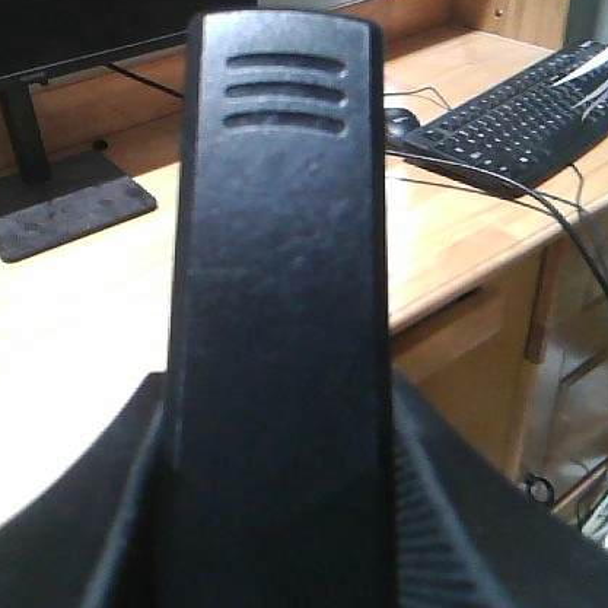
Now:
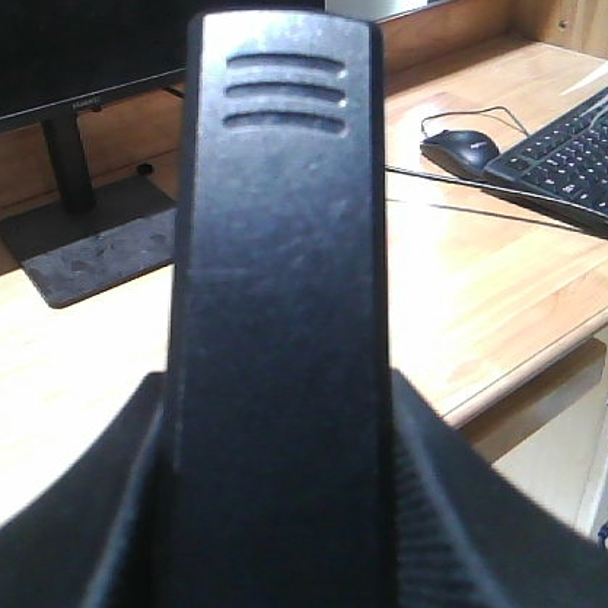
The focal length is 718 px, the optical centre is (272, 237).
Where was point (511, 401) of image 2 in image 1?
[410, 337]
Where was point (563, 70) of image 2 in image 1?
[495, 55]
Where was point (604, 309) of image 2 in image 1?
[494, 257]
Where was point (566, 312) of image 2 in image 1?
[460, 259]
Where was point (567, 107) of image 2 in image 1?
[489, 86]
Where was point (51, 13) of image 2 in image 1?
out of view
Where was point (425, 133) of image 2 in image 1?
hidden
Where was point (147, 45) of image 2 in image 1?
[89, 26]
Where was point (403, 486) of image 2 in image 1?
on the gripper
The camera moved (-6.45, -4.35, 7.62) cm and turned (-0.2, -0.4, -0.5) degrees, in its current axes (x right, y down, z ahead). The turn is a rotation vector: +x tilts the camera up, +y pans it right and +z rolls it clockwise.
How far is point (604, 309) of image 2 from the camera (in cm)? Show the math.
Same point in image 1: (494, 257)
Lens distortion: small
Without the rotation = (494, 257) rotated by (0.2, 0.4, 0.5) degrees = (499, 256)
Parallax in x = 499 - 604 = -105 px
Pixels from centre = 499 - 272 = 227 px
Depth = (focal length * move right - pixels from centre * move ahead) / parallax = (718 * (-6.45) - 227 * 7.62) / (-105) = (-4631.1 - 1729.74) / (-105) = -6360.84 / (-105) = 60.6 cm
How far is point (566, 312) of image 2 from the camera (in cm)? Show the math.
Same point in image 1: (460, 259)
Lens distortion: small
Without the rotation = (460, 259) rotated by (0.2, 0.4, 0.5) degrees = (465, 258)
Parallax in x = 465 - 566 = -101 px
Pixels from centre = 465 - 272 = 193 px
Depth = (focal length * move right - pixels from centre * move ahead) / parallax = (718 * (-6.45) - 193 * 7.62) / (-101) = (-4631.1 - 1470.66) / (-101) = -6101.76 / (-101) = 60.4 cm
